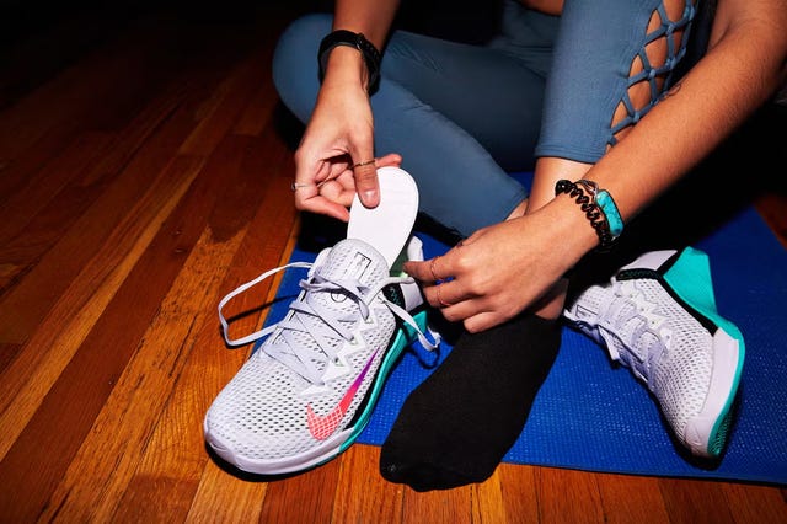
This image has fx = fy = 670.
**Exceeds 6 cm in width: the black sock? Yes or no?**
yes

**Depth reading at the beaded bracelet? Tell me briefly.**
Roughly 52.3 cm from the viewpoint.

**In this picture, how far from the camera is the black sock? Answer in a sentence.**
The depth is 59.8 cm.

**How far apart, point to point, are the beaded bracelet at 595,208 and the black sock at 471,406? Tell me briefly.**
Roughly 20.6 cm.

